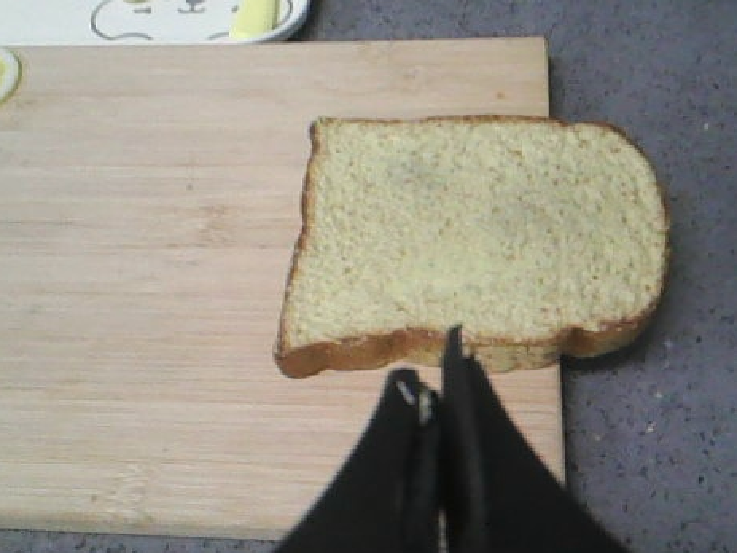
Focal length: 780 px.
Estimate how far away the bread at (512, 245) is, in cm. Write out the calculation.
Real span ≈ 13.7 cm
Edge pixels: (297, 248), (666, 243)
Apparent span = √((666 - 297)² + (248 - 243)²) = 369 px
Distance = focal length × real span / apparent span = 780 × 13.7 / 369 = 29.0 cm
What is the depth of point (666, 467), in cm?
27.0
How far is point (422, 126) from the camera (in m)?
0.33
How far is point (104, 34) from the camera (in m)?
0.44
